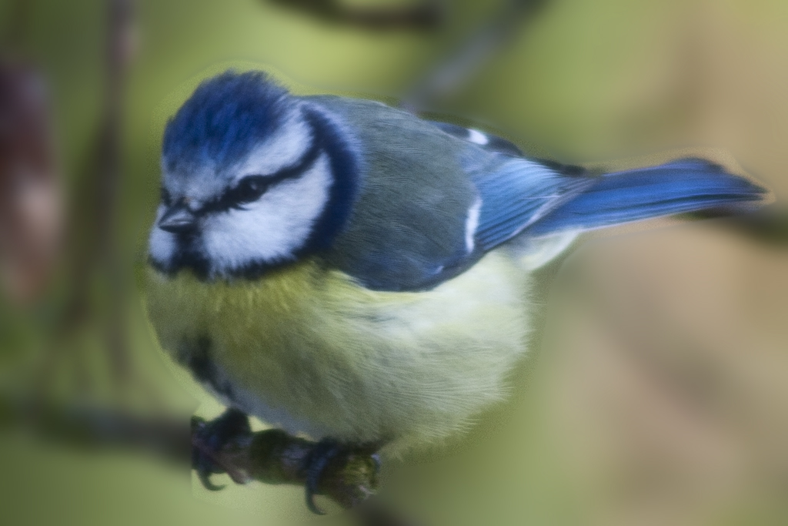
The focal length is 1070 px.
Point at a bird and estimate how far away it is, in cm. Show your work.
Pixel: (367, 259)
Edge pixels: (145, 278), (759, 202)
Apparent span = sqrt((759 - 145)**2 + (278 - 202)**2) = 619 px
Real span ~ 9.1 cm
Depth = focal length * real span / apparent span = 1070 * 9.1 / 619 = 15.7 cm
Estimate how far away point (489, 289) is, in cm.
16.6
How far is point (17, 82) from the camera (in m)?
0.181
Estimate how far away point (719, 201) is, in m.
0.158
